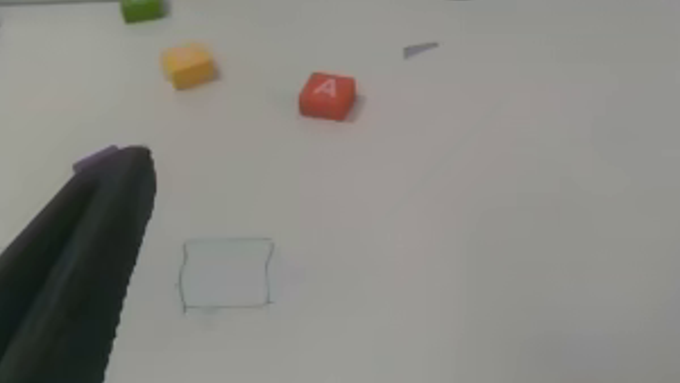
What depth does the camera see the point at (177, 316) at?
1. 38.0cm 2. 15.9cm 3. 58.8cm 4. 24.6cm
1. 38.0cm
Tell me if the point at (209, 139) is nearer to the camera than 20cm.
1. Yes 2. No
2. No
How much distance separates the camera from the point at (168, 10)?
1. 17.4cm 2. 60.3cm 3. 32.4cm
2. 60.3cm
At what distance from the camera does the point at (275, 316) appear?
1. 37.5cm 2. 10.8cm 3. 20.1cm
1. 37.5cm
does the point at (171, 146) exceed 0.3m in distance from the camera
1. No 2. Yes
2. Yes
